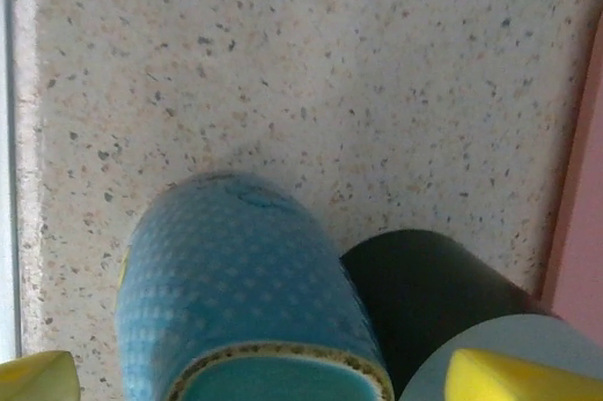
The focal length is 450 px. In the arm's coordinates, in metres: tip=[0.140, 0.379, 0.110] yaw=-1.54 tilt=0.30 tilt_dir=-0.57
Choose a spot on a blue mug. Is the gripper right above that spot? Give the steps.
Blue mug: at (256, 378)
Where the gripper would land: (260, 372)
Gap right in the image ≈ -0.002 m
Gap up in the image ≈ 0.002 m
Image right, in the arm's axes = (cos(yaw), sin(yaw)) = (cos(-1.54), sin(-1.54)) = (0.031, -1.000)
Image up, in the arm's axes = (-sin(yaw), cos(yaw)) = (1.000, 0.031)
Move = gap right · image right + gap up · image up = -0.002 · (0.031, -1.000) + 0.002 · (1.000, 0.031) = (0.002, 0.002) m
New position = tip + move = (0.140, 0.379) + (0.002, 0.002) = (0.142, 0.381) m
Length of the move = √(0.002² + 0.002²) = 0.003 m
Lined up (within 0.02 m)? 0.003 < 0.02, so yes
